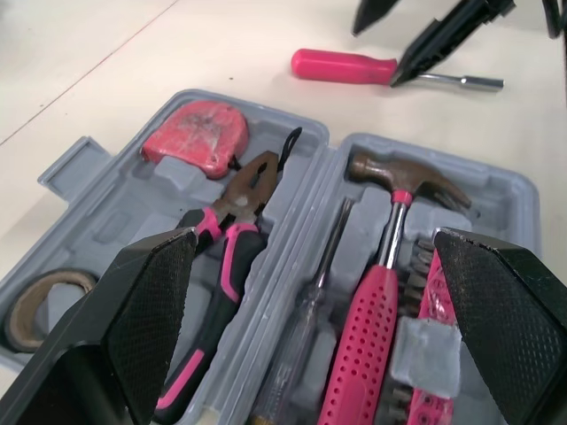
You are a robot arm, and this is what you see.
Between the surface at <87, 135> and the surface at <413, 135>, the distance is 0.237 m.
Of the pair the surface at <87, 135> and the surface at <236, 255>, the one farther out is the surface at <87, 135>.
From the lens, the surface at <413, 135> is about 0.250 m away.
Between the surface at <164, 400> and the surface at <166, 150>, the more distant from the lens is the surface at <166, 150>.
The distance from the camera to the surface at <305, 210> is 0.197 m.
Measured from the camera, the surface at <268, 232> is 0.195 m away.
